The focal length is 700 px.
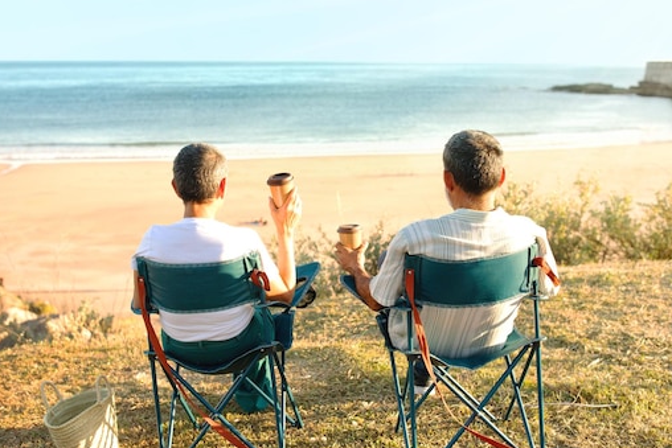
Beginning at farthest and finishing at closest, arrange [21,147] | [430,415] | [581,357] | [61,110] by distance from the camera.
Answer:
[61,110] → [21,147] → [581,357] → [430,415]

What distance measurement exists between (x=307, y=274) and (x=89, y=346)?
2721mm

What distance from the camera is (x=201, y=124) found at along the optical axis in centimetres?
3785

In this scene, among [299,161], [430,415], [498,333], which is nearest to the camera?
[498,333]

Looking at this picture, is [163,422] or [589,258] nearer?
[163,422]

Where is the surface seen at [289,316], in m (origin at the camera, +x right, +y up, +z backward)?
(-0.24, -0.47, -3.53)

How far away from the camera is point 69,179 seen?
17.6 meters

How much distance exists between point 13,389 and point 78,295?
3.98m

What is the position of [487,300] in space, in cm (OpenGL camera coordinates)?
(65, -33, -303)

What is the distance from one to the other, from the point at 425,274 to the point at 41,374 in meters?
3.27

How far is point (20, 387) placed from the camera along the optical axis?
4711mm

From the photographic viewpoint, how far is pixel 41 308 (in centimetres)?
801

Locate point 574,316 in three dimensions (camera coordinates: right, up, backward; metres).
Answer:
(1.88, -0.73, -5.55)

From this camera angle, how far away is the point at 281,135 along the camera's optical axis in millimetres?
32589

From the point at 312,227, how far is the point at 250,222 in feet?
3.75

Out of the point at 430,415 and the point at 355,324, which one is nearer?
the point at 430,415

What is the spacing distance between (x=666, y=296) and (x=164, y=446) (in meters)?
4.40

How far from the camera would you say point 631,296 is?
5968 mm

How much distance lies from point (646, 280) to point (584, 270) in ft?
2.38

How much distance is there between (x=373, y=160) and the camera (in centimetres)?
2084

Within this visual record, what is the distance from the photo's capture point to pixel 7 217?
41.8 ft

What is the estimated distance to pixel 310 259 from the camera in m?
7.56

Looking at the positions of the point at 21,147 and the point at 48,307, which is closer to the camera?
the point at 48,307
